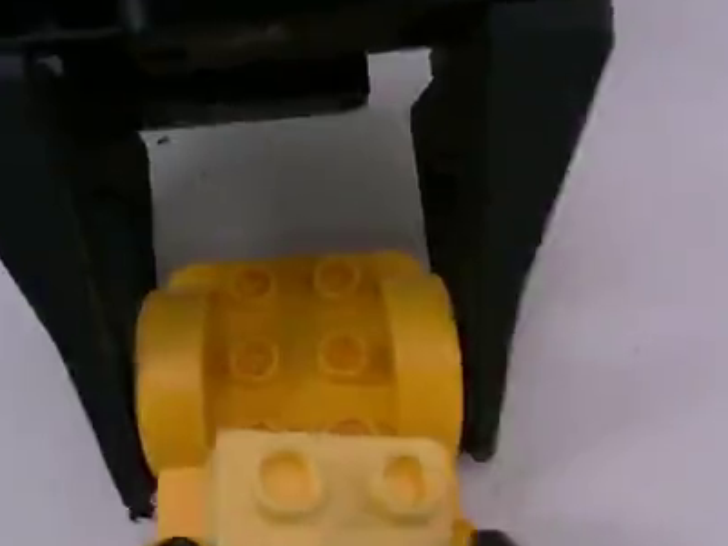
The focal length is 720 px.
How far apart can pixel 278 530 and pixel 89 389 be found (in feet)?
0.15

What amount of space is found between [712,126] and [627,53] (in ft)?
0.10

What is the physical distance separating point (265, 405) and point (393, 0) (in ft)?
0.23

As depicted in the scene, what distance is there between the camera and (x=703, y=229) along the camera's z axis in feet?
0.57

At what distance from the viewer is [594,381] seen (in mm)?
153

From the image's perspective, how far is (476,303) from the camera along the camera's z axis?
0.390 feet

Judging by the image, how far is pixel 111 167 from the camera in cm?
12.2

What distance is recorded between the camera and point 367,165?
0.597ft

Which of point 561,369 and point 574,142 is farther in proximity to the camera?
point 561,369

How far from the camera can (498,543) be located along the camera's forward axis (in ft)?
0.28

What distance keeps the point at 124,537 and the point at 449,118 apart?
0.10 metres

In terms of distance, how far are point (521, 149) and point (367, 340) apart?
0.04 meters

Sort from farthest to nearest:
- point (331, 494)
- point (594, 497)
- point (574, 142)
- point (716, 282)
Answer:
point (716, 282)
point (594, 497)
point (574, 142)
point (331, 494)

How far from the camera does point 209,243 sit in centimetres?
16.9

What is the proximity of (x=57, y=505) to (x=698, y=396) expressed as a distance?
135 millimetres

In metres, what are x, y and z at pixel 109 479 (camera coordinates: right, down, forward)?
(-0.051, 0.042, 0.140)

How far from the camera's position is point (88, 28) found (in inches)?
3.98

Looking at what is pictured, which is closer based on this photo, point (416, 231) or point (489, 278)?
point (489, 278)

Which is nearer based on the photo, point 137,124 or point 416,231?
point 137,124

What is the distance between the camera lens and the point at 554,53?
4.09 inches

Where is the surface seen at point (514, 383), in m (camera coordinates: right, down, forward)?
(0.032, 0.024, 0.153)

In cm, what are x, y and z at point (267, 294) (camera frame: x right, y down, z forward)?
(-1.8, 0.4, 13.3)

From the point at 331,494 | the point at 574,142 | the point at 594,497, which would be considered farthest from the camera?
the point at 594,497
